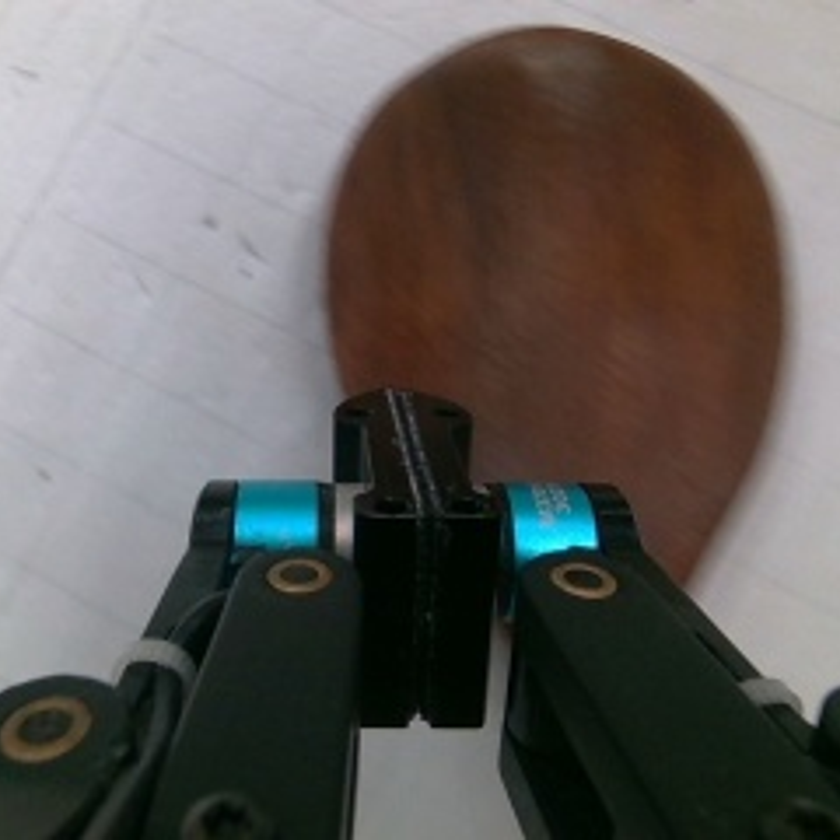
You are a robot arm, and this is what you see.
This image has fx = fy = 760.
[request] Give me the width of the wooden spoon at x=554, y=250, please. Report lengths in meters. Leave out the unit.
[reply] 0.080
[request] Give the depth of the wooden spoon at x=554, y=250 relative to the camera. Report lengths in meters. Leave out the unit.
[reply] 0.116
